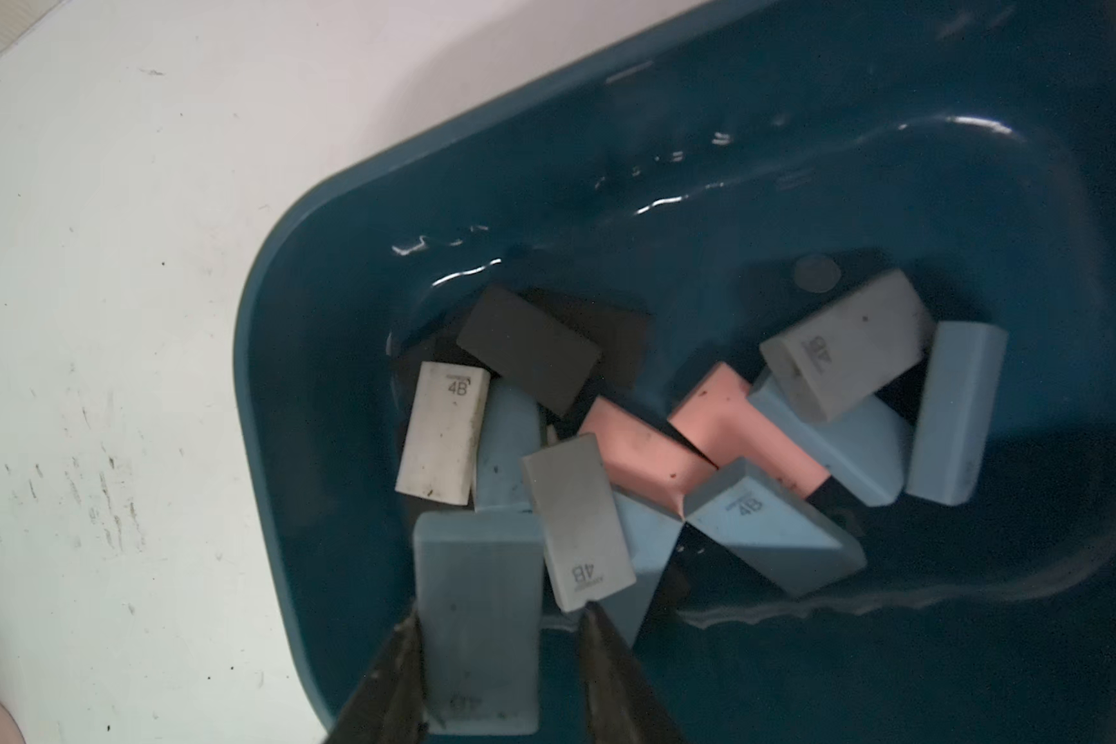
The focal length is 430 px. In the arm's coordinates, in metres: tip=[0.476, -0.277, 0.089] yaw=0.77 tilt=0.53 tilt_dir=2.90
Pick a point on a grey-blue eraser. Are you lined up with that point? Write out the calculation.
Grey-blue eraser: pixel (501, 706)
Spot straight below the gripper: (506, 626)
Gap right in the picture ≈ 0.002 m
Gap up in the picture ≈ -0.008 m
Picture right, in the arm's axes = (cos(yaw), sin(yaw)) = (cos(0.77), sin(0.77)) = (0.718, 0.696)
Picture up, in the arm's axes = (-sin(yaw), cos(yaw)) = (-0.696, 0.718)
Move = gap right × picture right + gap up × picture up = 0.002 × (0.718, 0.696) + (-0.008) × (-0.696, 0.718) = (0.007, -0.004) m
Goal = tip + move = (0.476, -0.277) + (0.007, -0.004) = (0.483, -0.281) m
Distance to move = √(0.007² + (-0.004)²) = 0.008 m
Lined up (within 0.02 m)? 0.008 < 0.02, so yes
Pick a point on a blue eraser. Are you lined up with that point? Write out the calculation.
Blue eraser: pixel (969, 344)
Spot straight below the gripper: (506, 626)
Gap right in the picture ≈ 0.109 m
Gap up in the picture ≈ 0.058 m
Picture right, in the arm's axes = (cos(yaw), sin(yaw)) = (cos(0.77), sin(0.77)) = (0.718, 0.696)
Picture up, in the arm's axes = (-sin(yaw), cos(yaw)) = (-0.696, 0.718)
Move = gap right × picture right + gap up × picture up = 0.109 × (0.718, 0.696) + 0.058 × (-0.696, 0.718) = (0.038, 0.118) m
Goal = tip + move = (0.476, -0.277) + (0.038, 0.118) = (0.514, -0.159) m
Distance to move = √(0.038² + 0.118²) = 0.124 m
Lined up (within 0.02 m)? 0.124 ≥ 0.02, so no
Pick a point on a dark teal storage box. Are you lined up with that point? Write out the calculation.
Dark teal storage box: pixel (913, 135)
Spot straight below the gripper: (506, 626)
Gap right in the picture ≈ 0.103 m
Gap up in the picture ≈ 0.115 m
Picture right, in the arm's axes = (cos(yaw), sin(yaw)) = (cos(0.77), sin(0.77)) = (0.718, 0.696)
Picture up, in the arm's axes = (-sin(yaw), cos(yaw)) = (-0.696, 0.718)
Move = gap right × picture right + gap up × picture up = 0.103 × (0.718, 0.696) + 0.115 × (-0.696, 0.718) = (-0.006, 0.154) m
Goal = tip + move = (0.476, -0.277) + (-0.006, 0.154) = (0.470, -0.123) m
Distance to move = √((-0.006)² + 0.154²) = 0.154 m
Lined up (within 0.02 m)? 0.154 ≥ 0.02, so no
